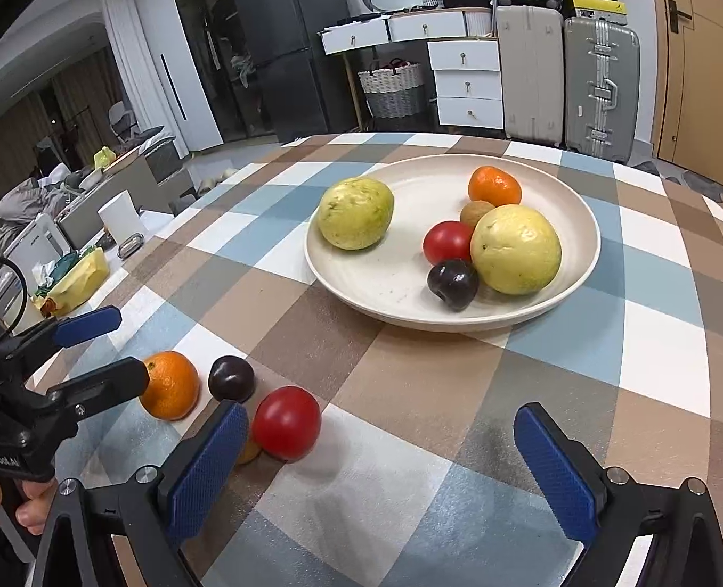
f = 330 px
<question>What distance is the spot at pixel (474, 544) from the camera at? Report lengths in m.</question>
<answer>0.098</answer>
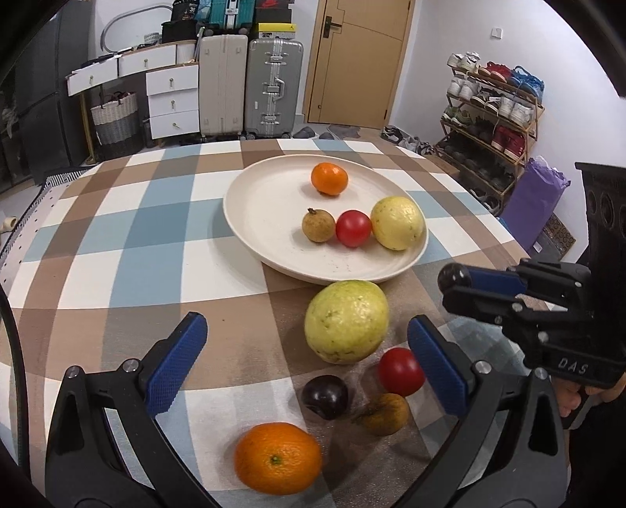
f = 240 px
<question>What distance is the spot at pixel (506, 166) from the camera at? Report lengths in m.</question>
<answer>1.200</answer>
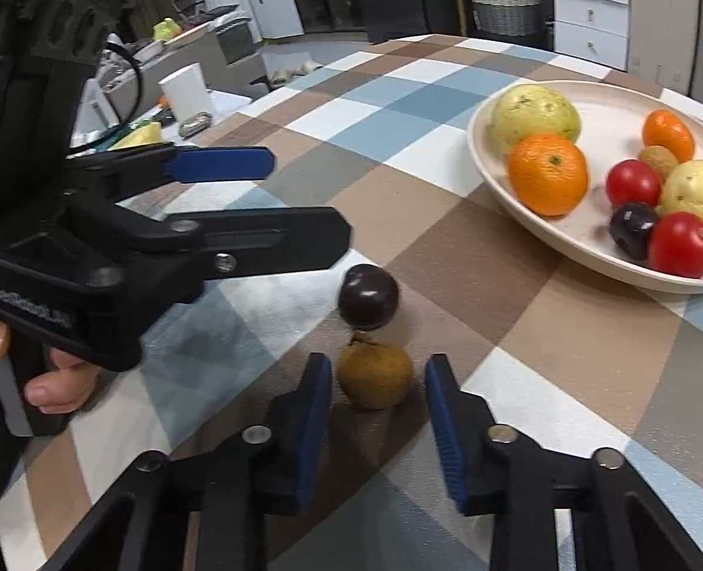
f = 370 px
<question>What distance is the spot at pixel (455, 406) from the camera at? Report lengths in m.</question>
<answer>0.091</answer>
